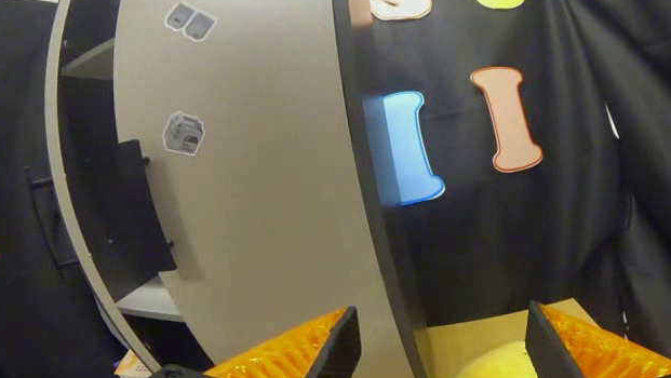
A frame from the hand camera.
does the camera sit more than 51 centimetres from the point at (222, 190)
[A] Yes
[B] No
-> [B] No
Which of these is closer to the viewer: the point at (532, 23) or the point at (340, 176)?
[A] the point at (532, 23)
[B] the point at (340, 176)
-> [B] the point at (340, 176)
in the picture how much farther away the point at (423, 78) is than the point at (340, 131)
[A] 76 centimetres
[B] 45 centimetres
-> [B] 45 centimetres
